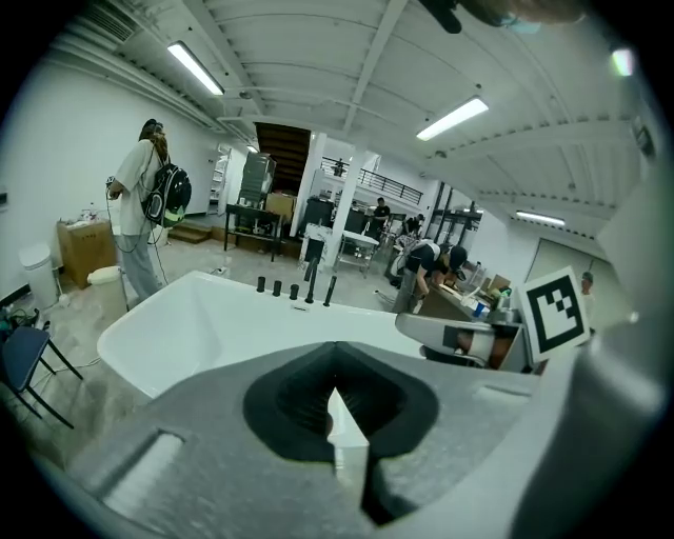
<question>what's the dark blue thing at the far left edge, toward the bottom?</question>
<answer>It's a chair.</answer>
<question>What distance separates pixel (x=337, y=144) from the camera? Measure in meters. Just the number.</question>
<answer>7.30</answer>
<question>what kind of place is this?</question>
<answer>an indoor workshop or warehouse space</answer>
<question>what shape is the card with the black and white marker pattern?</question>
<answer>It's roughly square.</answer>
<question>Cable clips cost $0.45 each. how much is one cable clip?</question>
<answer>One cable clip costs $0.45.</answer>
